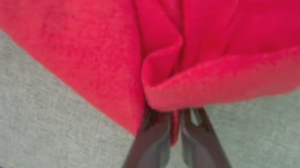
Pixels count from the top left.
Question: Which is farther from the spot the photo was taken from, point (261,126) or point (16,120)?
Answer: My answer is point (16,120).

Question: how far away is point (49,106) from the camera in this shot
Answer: That's 13.4 cm.

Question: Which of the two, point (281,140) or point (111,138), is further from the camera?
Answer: That's point (111,138).

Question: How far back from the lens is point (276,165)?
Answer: Point (276,165) sits about 11.5 cm away.

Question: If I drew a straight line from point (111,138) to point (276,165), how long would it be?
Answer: Roughly 8.4 cm in a straight line.

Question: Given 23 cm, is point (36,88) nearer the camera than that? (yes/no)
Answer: Yes.

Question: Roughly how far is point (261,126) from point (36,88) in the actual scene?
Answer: Just about 11.4 cm.

